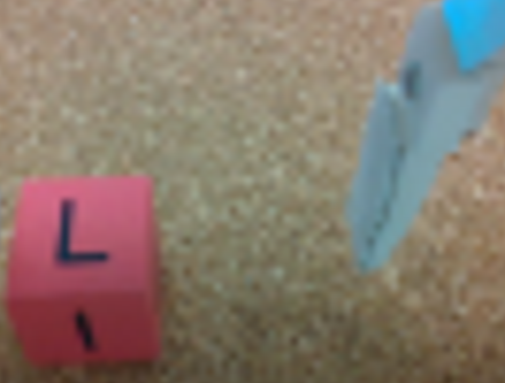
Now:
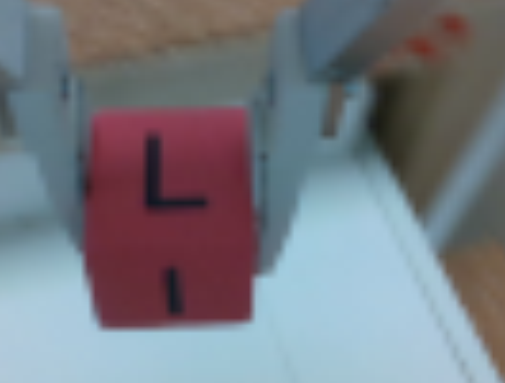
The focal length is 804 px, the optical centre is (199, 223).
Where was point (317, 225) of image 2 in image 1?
out of view
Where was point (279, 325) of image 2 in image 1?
out of view
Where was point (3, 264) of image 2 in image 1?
out of view
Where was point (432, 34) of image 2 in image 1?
out of view
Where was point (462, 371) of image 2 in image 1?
out of view
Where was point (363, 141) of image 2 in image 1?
out of view
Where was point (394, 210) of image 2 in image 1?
out of view
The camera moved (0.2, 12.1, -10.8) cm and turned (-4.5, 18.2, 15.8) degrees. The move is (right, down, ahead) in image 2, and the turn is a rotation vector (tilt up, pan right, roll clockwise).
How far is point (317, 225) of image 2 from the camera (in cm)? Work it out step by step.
Same point in image 1: out of view, so can't triangulate
Depth by eye ≈ 39.2 cm
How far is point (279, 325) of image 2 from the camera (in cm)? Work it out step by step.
Same point in image 1: out of view, so can't triangulate
Depth by eye ≈ 36.4 cm
